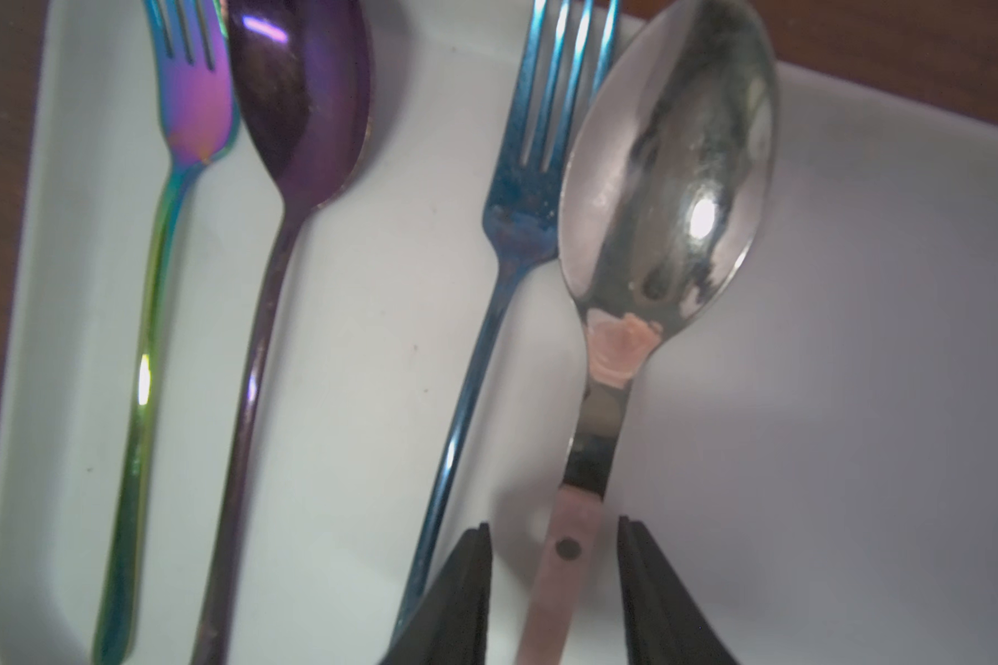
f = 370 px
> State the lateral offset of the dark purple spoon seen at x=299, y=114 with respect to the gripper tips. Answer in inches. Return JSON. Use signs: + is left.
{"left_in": 2.3}
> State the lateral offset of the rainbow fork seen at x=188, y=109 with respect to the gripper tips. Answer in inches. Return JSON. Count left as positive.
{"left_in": 3.7}
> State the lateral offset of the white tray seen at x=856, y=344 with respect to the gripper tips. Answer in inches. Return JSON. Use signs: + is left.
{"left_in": -2.9}
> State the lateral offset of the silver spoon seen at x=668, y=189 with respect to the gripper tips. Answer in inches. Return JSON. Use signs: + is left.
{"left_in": -1.0}
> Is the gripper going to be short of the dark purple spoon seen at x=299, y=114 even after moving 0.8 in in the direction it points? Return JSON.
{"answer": true}
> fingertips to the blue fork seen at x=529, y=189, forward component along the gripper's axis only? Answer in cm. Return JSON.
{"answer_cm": 3.3}
